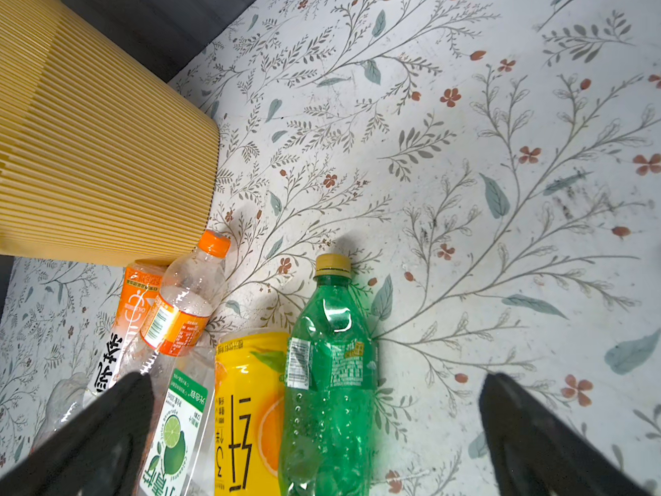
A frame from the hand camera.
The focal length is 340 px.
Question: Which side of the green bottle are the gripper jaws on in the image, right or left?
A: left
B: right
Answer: A

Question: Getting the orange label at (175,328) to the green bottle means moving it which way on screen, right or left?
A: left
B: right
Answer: B

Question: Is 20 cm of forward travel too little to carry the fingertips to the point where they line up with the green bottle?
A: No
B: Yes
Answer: A

